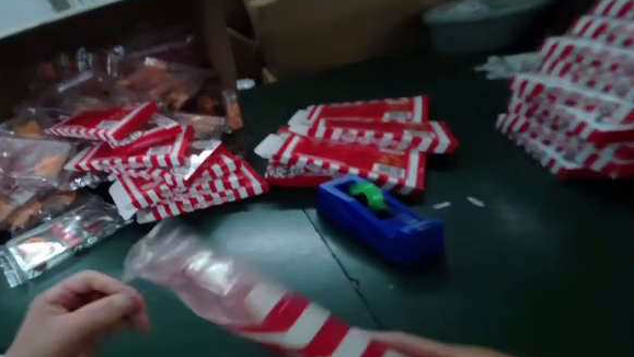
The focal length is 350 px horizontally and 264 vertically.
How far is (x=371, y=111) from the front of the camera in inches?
33.49

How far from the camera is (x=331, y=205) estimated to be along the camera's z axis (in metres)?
0.54

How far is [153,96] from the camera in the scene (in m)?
0.73

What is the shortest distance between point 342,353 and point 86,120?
2.054 feet

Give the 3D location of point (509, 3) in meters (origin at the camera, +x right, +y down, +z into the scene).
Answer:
(0.374, -0.517, 1.099)

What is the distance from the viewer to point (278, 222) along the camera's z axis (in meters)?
0.56

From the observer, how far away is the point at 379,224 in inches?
19.38

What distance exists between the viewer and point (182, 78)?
79.0cm

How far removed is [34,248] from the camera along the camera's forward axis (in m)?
0.47

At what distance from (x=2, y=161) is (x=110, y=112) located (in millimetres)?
270

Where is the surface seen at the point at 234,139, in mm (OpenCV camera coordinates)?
(-161, -114, 771)

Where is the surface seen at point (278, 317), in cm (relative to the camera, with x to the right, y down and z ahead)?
(-1.6, 8.8, 17.5)

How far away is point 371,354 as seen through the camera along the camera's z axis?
0.20 m

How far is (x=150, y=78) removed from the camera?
2.713 ft
